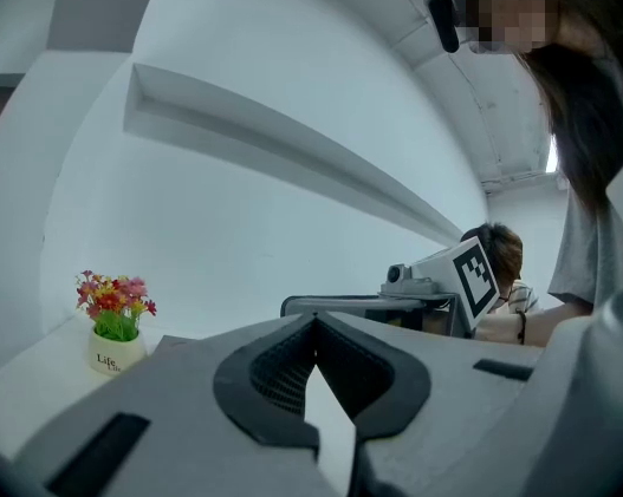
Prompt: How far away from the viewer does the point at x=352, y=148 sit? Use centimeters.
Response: I'd estimate 63.6 centimeters.

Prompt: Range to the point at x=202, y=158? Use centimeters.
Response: It's 49.0 centimeters away.

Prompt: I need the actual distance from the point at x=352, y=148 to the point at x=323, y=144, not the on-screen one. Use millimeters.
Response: My estimate is 123 millimeters.

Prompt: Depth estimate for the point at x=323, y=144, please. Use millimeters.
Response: Close to 616 millimeters.

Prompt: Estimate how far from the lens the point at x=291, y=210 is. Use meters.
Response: About 0.673 meters.

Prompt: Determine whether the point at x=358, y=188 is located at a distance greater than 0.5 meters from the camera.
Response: yes

